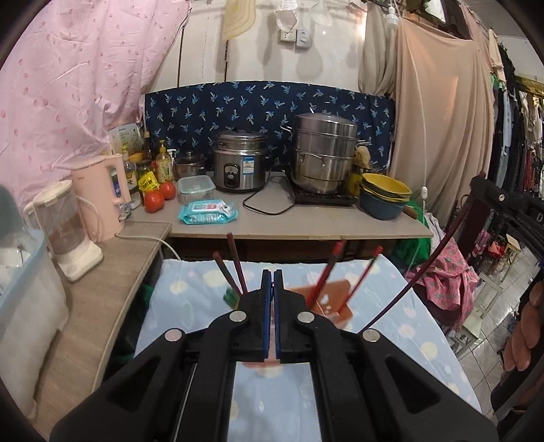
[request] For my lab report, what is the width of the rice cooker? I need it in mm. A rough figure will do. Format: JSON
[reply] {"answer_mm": 217}
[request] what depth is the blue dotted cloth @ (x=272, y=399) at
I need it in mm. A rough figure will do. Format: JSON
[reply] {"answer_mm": 253}
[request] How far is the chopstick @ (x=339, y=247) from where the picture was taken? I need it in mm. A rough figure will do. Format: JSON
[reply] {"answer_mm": 306}
